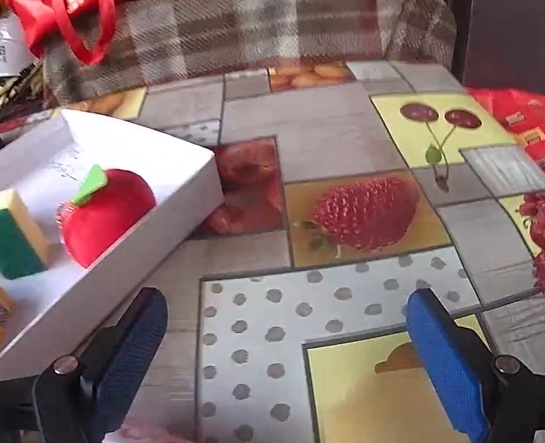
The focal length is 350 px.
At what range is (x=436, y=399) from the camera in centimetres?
14.3

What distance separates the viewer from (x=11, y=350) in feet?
0.444

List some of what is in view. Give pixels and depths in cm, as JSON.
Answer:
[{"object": "fruit-patterned tablecloth", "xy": [348, 313], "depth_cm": 18.7}]

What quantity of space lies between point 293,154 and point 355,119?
8.1 centimetres

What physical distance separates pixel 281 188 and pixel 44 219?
210 millimetres

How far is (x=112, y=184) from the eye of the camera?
19.3 centimetres

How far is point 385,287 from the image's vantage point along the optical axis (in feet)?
0.641

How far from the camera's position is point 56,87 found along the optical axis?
0.562m

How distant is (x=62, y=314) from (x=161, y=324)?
0.093 m

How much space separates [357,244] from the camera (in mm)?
219

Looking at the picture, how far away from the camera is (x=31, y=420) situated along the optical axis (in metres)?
0.060

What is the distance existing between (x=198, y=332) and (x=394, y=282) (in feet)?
0.379

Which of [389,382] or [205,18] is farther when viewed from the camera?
[205,18]

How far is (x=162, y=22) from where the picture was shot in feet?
1.616

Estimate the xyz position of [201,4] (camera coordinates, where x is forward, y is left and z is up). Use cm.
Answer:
(47.2, 11.4, 33.6)

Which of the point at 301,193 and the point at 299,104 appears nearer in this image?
the point at 301,193

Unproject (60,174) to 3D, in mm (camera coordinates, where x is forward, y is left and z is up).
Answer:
(315, 219, 44)
